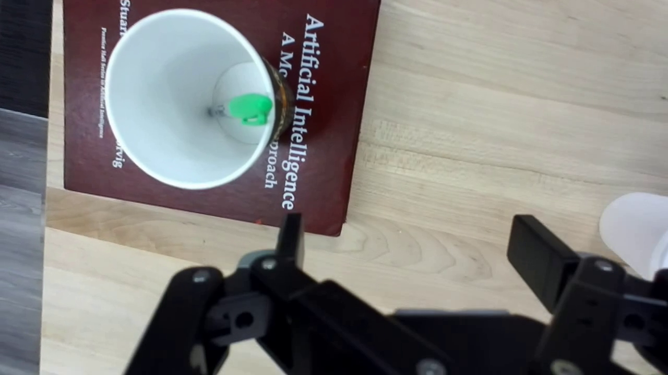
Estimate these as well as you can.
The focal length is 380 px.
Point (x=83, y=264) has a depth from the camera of 38.6 centimeters.
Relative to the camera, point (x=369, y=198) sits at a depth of 34.0 centimeters.
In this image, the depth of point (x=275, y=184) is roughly 30.8 centimeters.
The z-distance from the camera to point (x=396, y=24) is 30.8 centimeters.
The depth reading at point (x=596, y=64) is 29.7 centimeters.
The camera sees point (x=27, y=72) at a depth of 125.6 centimeters.
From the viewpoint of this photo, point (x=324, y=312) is 8.7 centimeters away.
